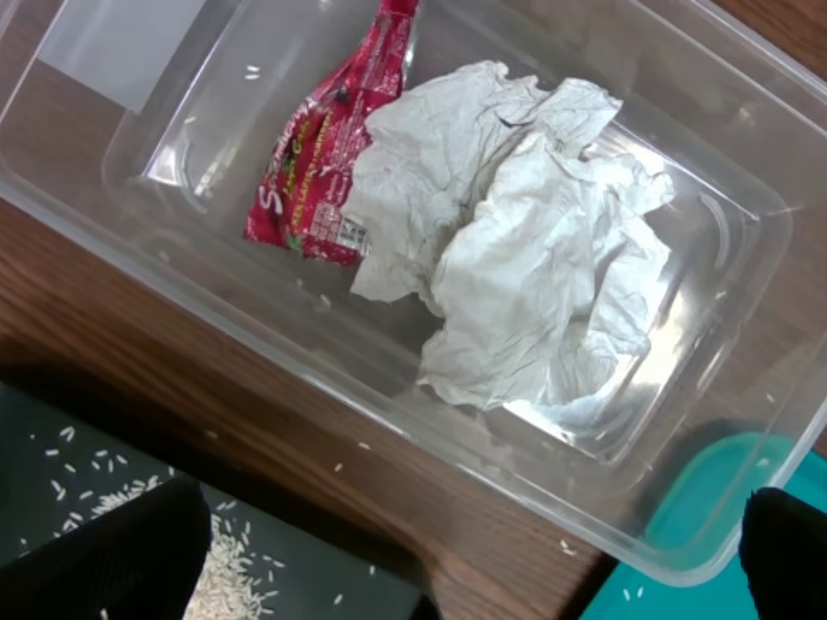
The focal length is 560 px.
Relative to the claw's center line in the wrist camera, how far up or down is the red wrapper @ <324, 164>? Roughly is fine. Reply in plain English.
2 cm up relative to the gripper axis.
